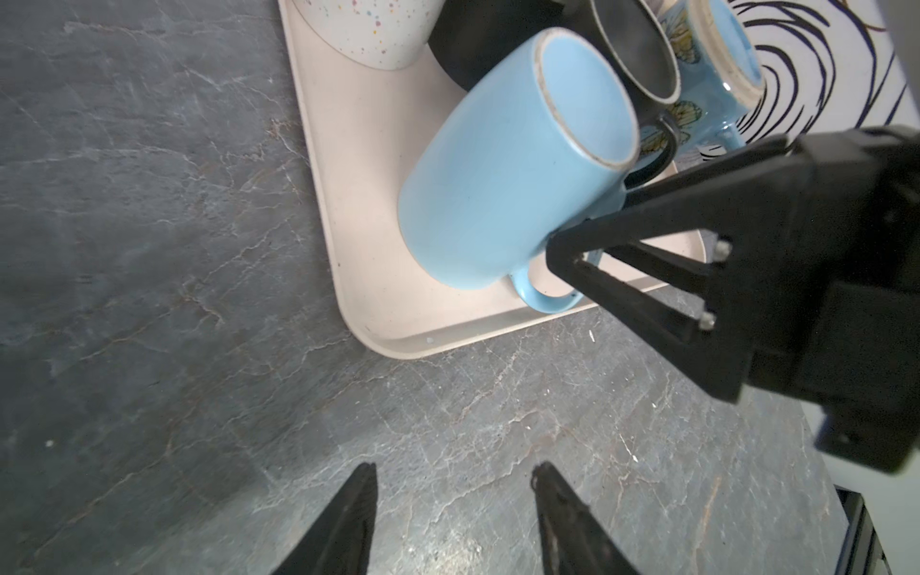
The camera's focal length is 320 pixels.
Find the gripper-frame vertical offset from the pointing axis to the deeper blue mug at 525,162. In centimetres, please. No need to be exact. up: 7 cm
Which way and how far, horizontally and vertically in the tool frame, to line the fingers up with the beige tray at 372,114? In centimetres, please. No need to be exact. left: 5 cm; up: 9 cm
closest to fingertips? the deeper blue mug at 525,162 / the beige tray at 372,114 the deeper blue mug
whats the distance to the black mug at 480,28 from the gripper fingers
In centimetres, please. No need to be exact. 24 cm
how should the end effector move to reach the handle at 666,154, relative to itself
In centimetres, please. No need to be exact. right: 15 cm; up: 7 cm; forward: 18 cm
